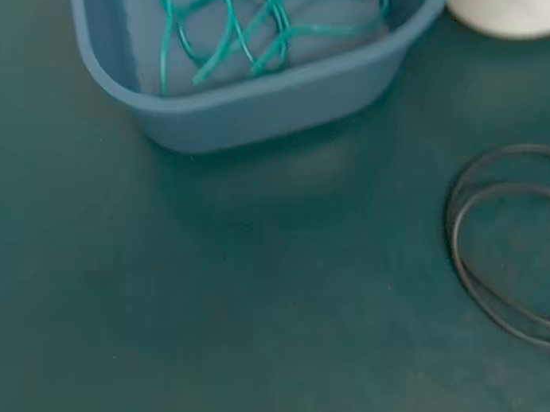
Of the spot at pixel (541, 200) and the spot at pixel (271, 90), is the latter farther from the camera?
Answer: No
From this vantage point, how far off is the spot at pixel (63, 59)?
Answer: Approx. 318 mm
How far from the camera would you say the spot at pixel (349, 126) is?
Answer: Approx. 297 mm
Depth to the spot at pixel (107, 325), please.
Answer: Approx. 260 mm
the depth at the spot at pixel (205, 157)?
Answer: Approx. 292 mm
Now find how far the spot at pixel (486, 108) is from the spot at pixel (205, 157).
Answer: Approx. 141 mm
